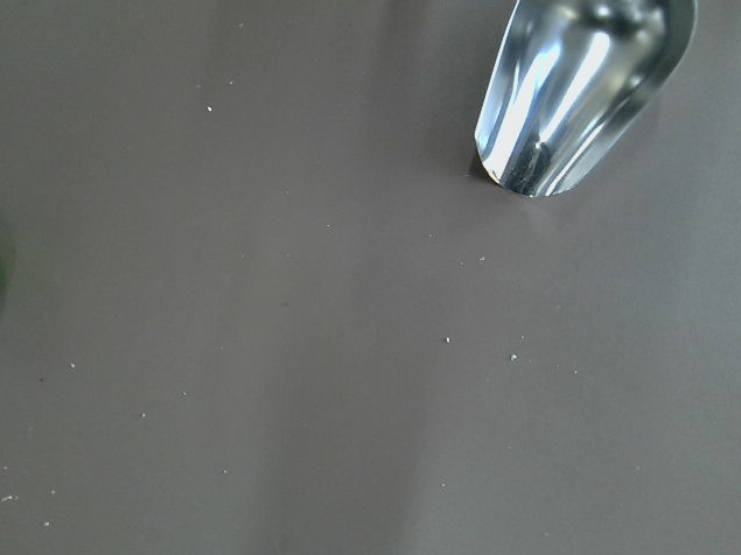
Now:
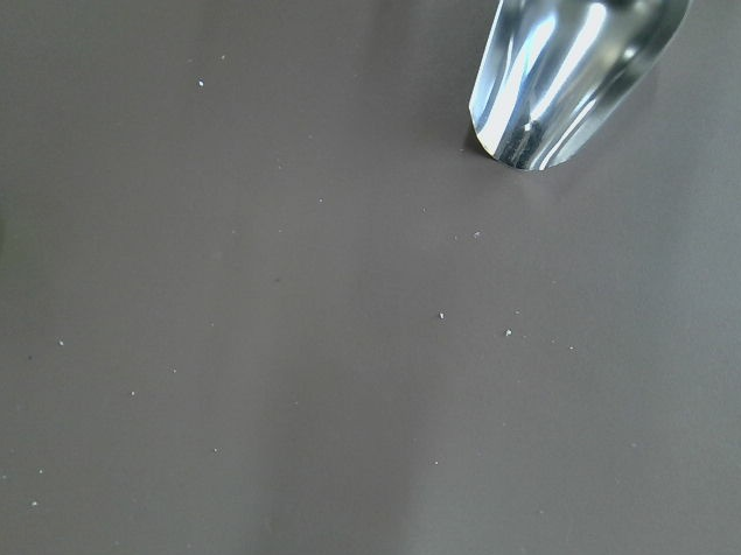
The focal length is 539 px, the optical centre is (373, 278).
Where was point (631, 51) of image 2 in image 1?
[636, 80]
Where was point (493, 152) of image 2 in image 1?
[498, 178]
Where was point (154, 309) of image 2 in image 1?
[164, 332]
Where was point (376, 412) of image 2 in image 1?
[383, 435]
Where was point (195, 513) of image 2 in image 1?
[205, 534]
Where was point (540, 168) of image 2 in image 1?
[546, 195]
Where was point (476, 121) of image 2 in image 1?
[482, 149]
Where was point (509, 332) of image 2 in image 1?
[514, 357]
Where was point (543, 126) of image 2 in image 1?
[551, 149]
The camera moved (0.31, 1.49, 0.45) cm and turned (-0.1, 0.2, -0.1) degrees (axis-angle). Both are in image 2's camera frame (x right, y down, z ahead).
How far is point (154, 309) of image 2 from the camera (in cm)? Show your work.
In image 1: (164, 332)
Lens distortion: small
With the camera's turn undone = (164, 332) rotated by (0.1, -0.2, 0.1) degrees = (162, 331)
Parallax in y = 331 - 309 = 22 px
Pixels from centre = 331 - 278 = 53 px
Depth = (focal length * move down - pixels from centre * move ahead) / parallax = (539 * 1.49 - 53 * 0.45) / 22 = (803.11 - 23.85) / 22 = 779.26 / 22 = 35.4 cm
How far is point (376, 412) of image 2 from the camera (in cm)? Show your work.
In image 1: (383, 435)
Lens distortion: small
With the camera's turn undone = (383, 435) rotated by (0.1, -0.2, 0.1) degrees = (381, 434)
Parallax in y = 434 - 412 = 22 px
Pixels from centre = 434 - 278 = 156 px
Depth = (focal length * move down - pixels from centre * move ahead) / parallax = (539 * 1.49 - 156 * 0.45) / 22 = (803.11 - 70.2) / 22 = 732.91 / 22 = 33.3 cm
